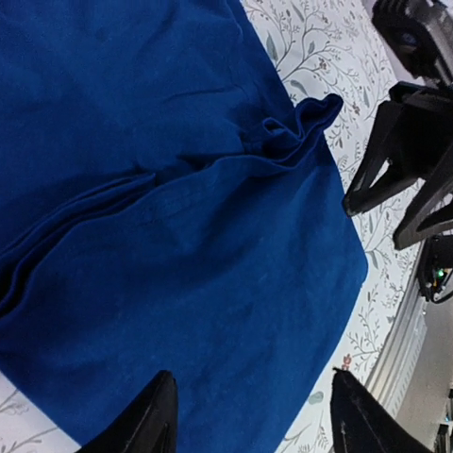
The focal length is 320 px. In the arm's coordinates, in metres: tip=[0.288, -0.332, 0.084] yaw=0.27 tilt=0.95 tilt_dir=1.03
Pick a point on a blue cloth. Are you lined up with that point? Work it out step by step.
Blue cloth: at (152, 224)
Spot straight below the gripper: (154, 347)
Error right in the picture ≈ -0.003 m
Error up in the picture ≈ 0.059 m
Picture right, in the arm's axes = (cos(yaw), sin(yaw)) = (cos(0.27), sin(0.27)) = (0.964, 0.267)
Picture up, in the arm's axes = (-sin(yaw), cos(yaw)) = (-0.267, 0.964)
Move = error right · picture right + error up · picture up = -0.003 · (0.964, 0.267) + 0.059 · (-0.267, 0.964) = (-0.019, 0.056) m
New position = tip + move = (0.288, -0.332) + (-0.019, 0.056) = (0.269, -0.276) m
Distance to move = √((-0.019)² + 0.056²) = 0.059 m
Lined up (within 0.02 m)? 0.059 ≥ 0.02, so no
